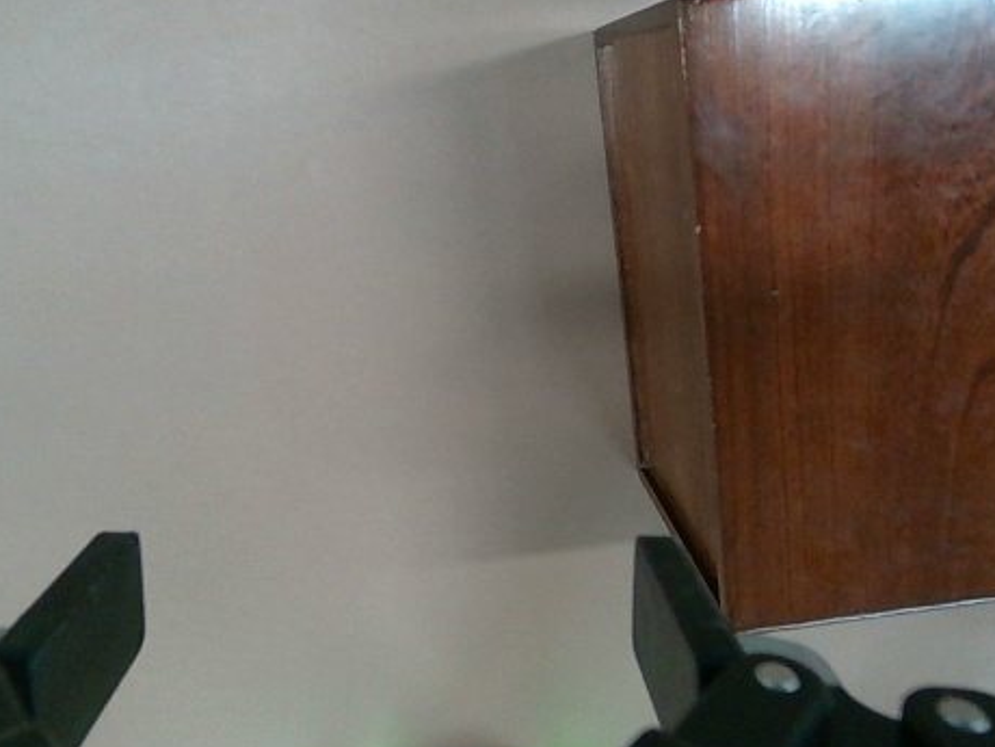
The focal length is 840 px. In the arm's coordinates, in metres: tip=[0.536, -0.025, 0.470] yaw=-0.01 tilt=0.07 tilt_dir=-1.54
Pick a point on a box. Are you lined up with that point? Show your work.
Box: at (909, 297)
Spot straight below the gripper: (424, 249)
Gap right in the image ≈ 0.252 m
Gap up in the image ≈ -0.002 m
Image right, in the arm's axes = (cos(yaw), sin(yaw)) = (cos(-0.01), sin(-0.01)) = (1.000, -0.010)
Image up, in the arm's axes = (-sin(yaw), cos(yaw)) = (0.010, 1.000)
Move = gap right × image right + gap up × image up = 0.252 × (1.000, -0.010) + (-0.002) × (0.010, 1.000) = (0.252, -0.005) m
New position = tip + move = (0.536, -0.025) + (0.252, -0.005) = (0.788, -0.030) m
Distance to move = √(0.252² + (-0.005)²) = 0.252 m
Lined up (within 0.02 m)? 0.252 ≥ 0.02, so no
